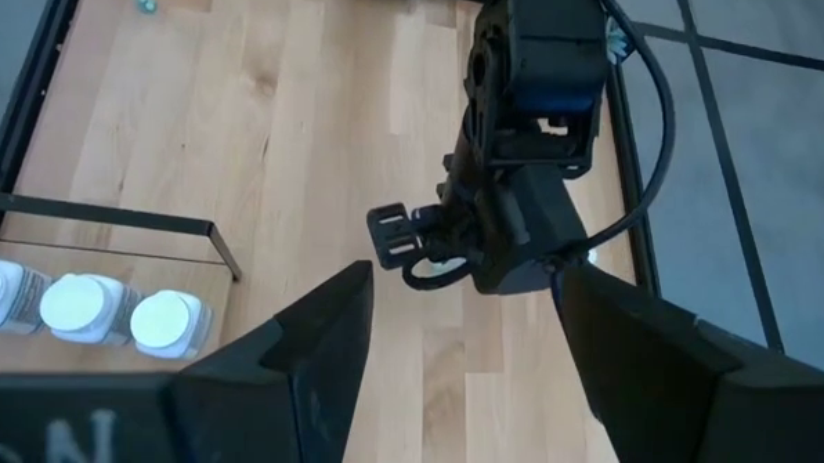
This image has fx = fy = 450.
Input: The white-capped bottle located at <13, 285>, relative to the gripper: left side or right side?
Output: For the white-capped bottle located at <13, 285>, it's left.
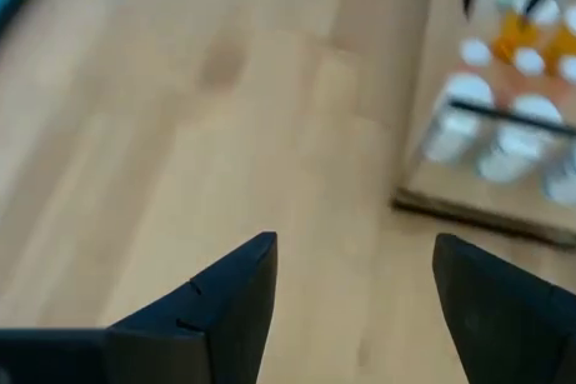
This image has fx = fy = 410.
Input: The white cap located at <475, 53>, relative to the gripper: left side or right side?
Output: For the white cap located at <475, 53>, it's right.
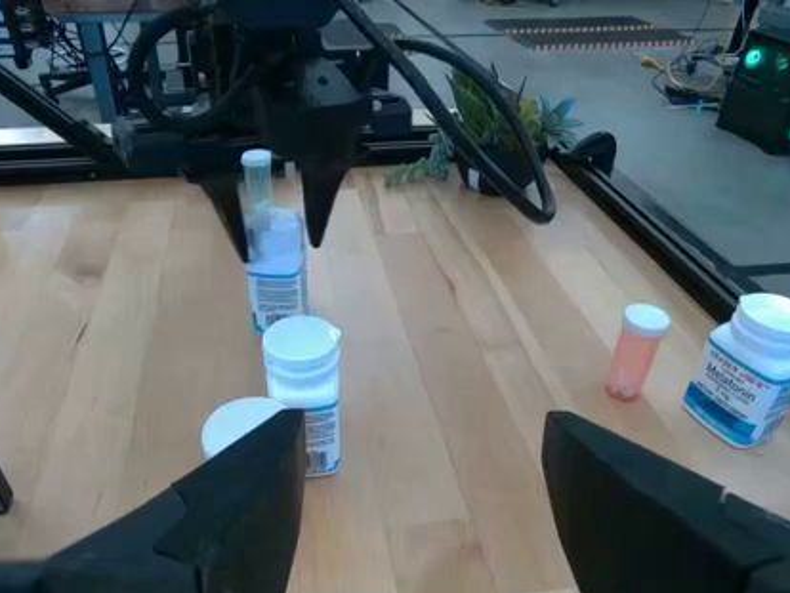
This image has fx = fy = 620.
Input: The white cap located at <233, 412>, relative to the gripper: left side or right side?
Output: For the white cap located at <233, 412>, it's left.
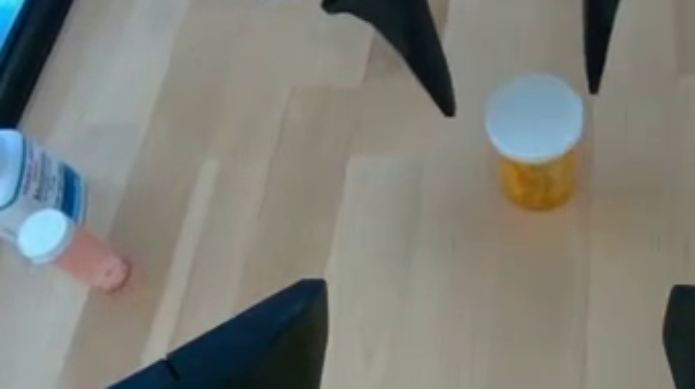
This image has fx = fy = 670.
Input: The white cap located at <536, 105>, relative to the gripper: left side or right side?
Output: For the white cap located at <536, 105>, it's right.
